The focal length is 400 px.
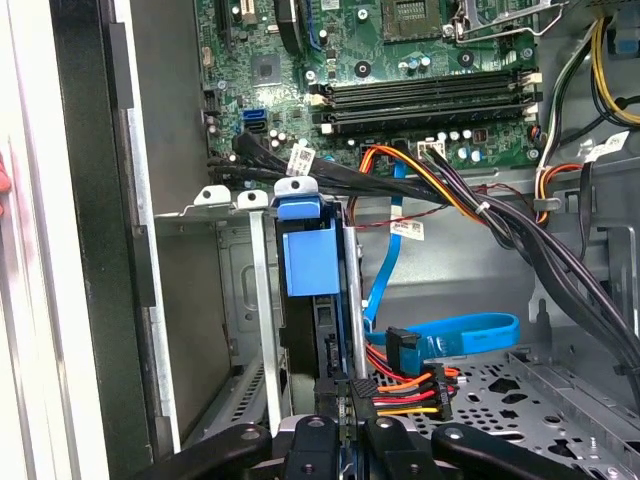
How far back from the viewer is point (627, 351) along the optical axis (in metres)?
0.182

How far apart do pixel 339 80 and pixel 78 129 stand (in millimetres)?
198

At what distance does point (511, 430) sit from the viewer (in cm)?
21.4

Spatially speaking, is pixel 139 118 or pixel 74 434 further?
pixel 74 434

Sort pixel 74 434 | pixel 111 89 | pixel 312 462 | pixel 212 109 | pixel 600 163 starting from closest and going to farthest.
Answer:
1. pixel 312 462
2. pixel 111 89
3. pixel 600 163
4. pixel 212 109
5. pixel 74 434

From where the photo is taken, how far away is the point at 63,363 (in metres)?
0.337

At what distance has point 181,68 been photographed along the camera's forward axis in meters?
0.255

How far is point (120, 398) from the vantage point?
15.1 cm

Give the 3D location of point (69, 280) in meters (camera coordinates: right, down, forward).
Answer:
(-0.210, 0.030, 0.332)

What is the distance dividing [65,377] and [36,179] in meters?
0.170

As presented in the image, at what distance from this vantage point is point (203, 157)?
0.918 ft

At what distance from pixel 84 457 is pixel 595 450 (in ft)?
1.243

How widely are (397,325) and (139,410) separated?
215 mm

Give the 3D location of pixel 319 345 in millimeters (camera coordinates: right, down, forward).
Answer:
(1, 43, 168)

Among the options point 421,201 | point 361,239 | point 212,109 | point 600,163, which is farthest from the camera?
point 361,239

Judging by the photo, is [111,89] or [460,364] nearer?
[111,89]

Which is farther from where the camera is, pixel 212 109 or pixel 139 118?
pixel 212 109

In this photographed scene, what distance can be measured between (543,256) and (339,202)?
11.8 cm

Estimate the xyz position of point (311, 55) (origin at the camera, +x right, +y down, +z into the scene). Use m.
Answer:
(-0.005, -0.140, 0.293)

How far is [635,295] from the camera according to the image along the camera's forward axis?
0.673 ft

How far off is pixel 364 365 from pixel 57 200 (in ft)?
0.978

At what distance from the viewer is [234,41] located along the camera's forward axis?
294 mm

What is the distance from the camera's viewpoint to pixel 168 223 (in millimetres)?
216
